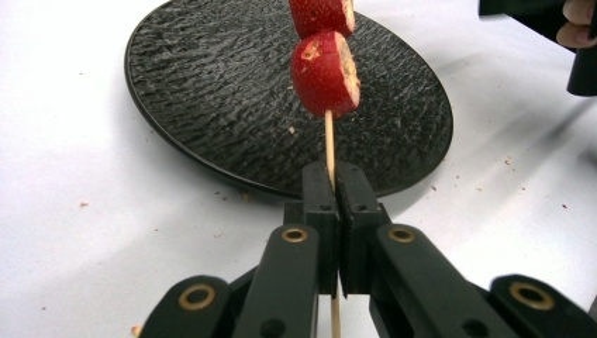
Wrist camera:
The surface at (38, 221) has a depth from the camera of 5 inches.
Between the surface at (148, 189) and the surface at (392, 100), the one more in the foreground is the surface at (148, 189).
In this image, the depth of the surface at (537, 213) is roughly 8 inches.
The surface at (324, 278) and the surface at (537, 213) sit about 7 inches from each other.
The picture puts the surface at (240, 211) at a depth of 6 inches.
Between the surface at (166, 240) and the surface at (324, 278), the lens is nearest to the surface at (324, 278).
